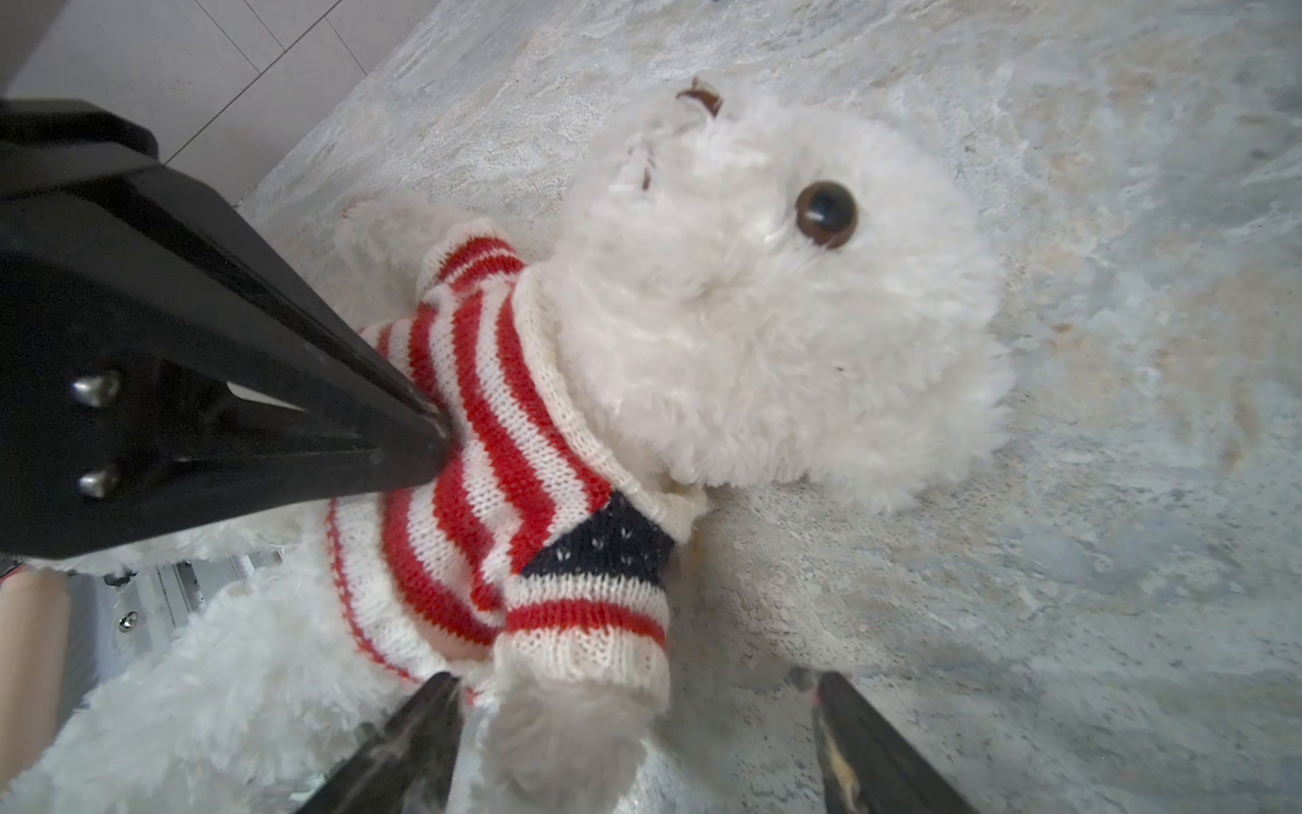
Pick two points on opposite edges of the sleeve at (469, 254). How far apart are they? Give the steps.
Physical size ≈ 3.2 cm
Endpoints: (422, 267), (509, 244)
Apparent size = sqrt((509 - 422)^2 + (267 - 244)^2) = 90 px
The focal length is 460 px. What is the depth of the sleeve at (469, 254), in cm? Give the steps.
Distance = focal length * physical size / apparent size = 460 * 3.2 / 90 = 16.4 cm
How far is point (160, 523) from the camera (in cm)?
10.0
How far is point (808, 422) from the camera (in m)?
0.13
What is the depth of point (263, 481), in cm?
10.7
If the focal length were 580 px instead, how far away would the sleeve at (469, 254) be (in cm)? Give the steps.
Distance = focal length * physical size / apparent size = 580 * 3.2 / 90 = 20.6 cm
